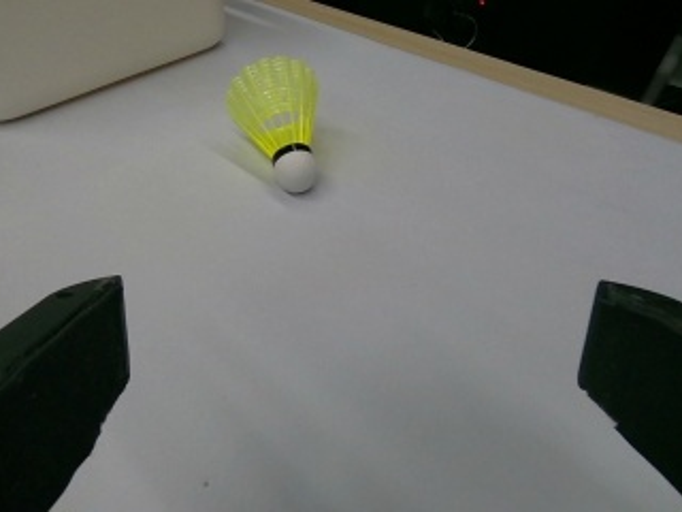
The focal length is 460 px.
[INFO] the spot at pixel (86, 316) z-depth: 0.064 metres.
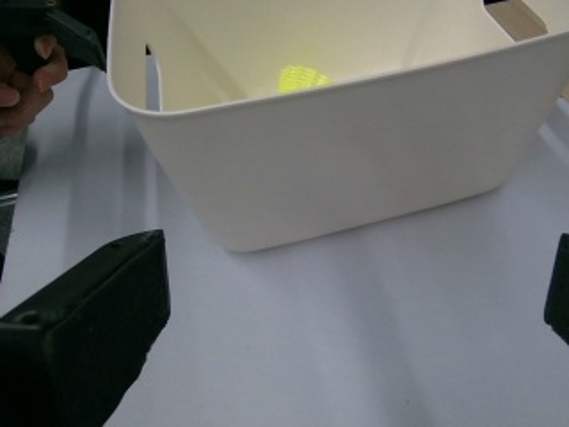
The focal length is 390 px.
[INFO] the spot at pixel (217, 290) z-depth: 0.282 metres.
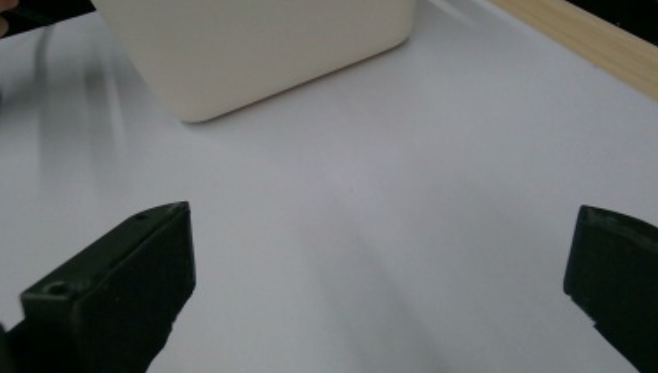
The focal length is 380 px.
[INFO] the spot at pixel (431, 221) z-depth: 0.247 metres.
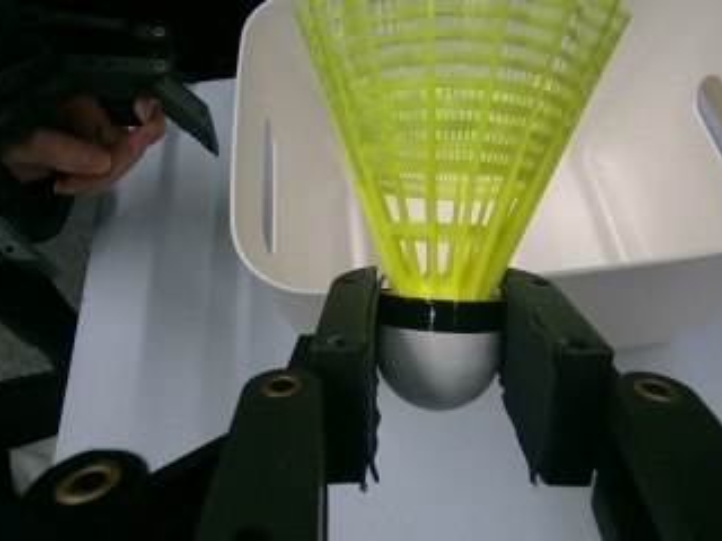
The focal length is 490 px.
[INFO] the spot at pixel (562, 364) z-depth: 0.067 metres.
